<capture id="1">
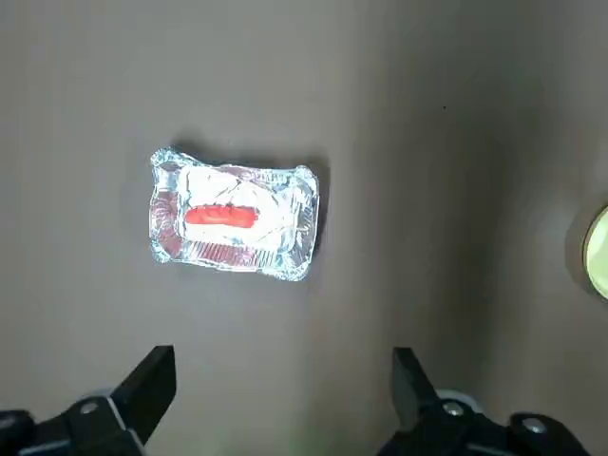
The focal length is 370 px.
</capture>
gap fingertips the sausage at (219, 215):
38 centimetres.
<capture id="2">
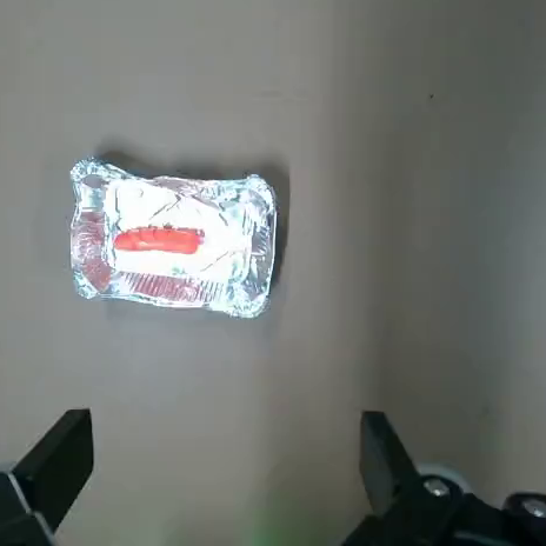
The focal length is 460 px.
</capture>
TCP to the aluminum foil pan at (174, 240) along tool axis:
37 centimetres.
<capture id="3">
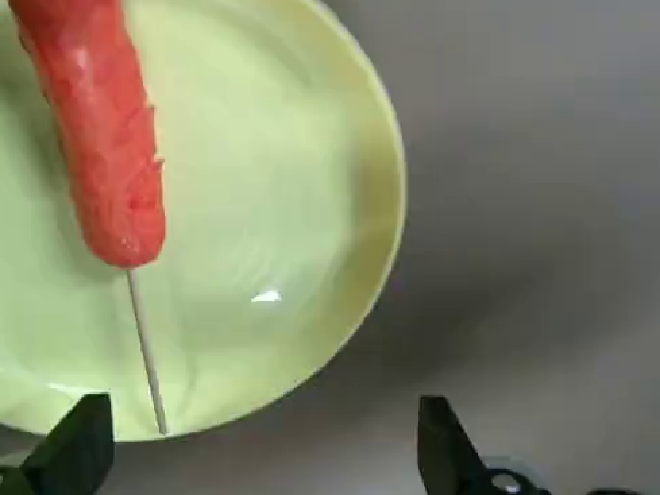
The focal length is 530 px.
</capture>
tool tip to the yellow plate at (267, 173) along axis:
4 centimetres.
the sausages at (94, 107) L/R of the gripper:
Left.
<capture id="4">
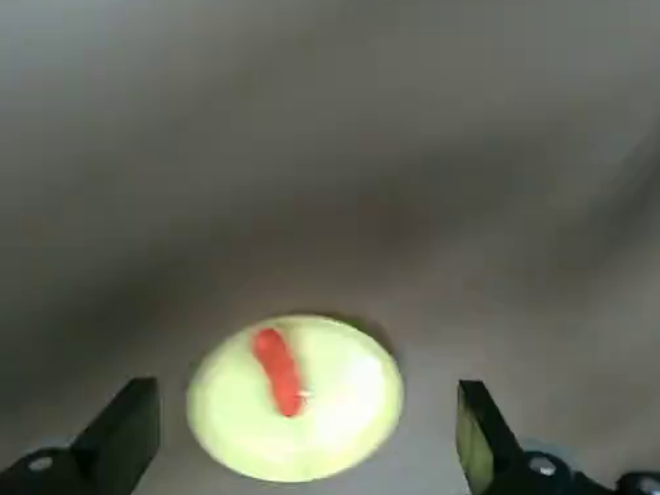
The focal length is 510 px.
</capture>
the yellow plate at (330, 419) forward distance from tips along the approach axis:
30 centimetres.
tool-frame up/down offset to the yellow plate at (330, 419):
Down 17 centimetres.
